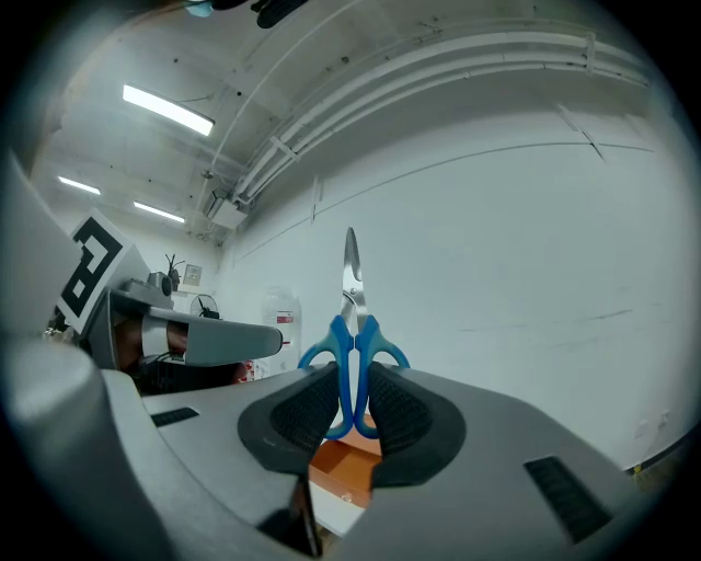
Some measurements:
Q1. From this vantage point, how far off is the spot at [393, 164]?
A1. The spot at [393, 164] sits about 120 centimeters away.

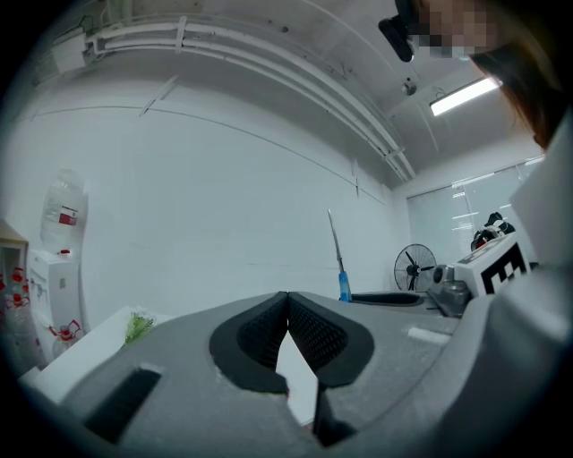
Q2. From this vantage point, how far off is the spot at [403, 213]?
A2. The spot at [403, 213] sits about 220 centimeters away.

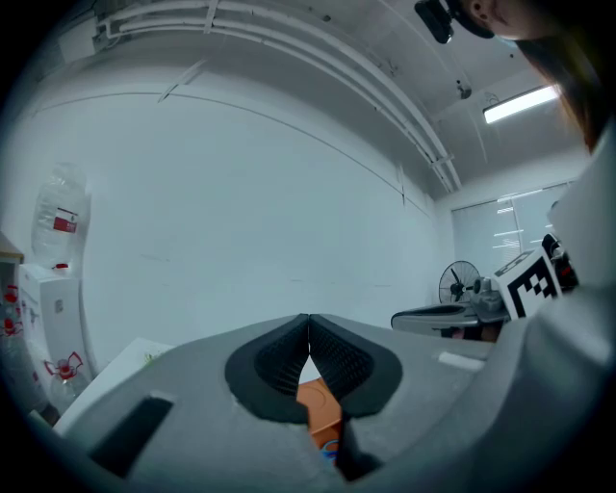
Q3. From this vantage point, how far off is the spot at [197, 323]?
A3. The spot at [197, 323] sits about 55 centimeters away.

